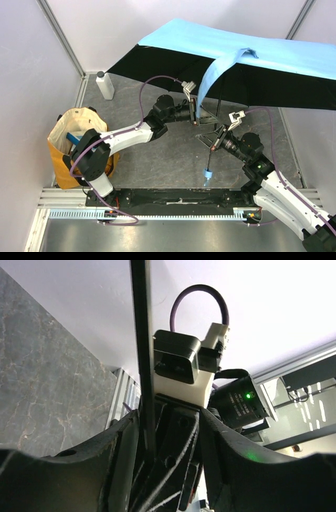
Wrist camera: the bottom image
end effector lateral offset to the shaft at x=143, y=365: 13mm to the left
